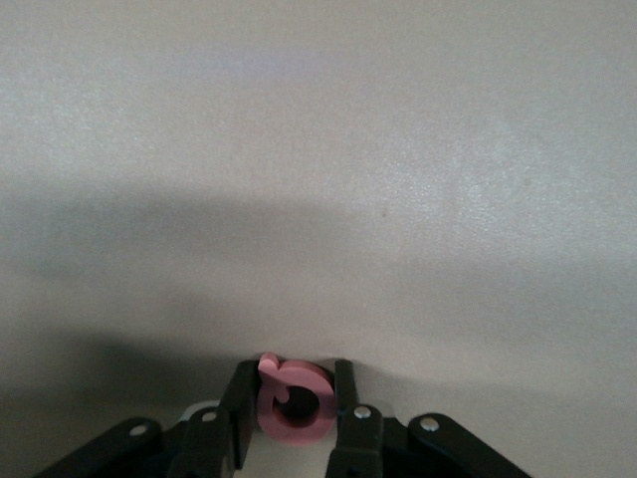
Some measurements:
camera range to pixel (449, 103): 14.9cm
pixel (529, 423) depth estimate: 16.0cm
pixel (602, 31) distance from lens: 14.7cm
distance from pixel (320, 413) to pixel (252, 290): 5.5cm
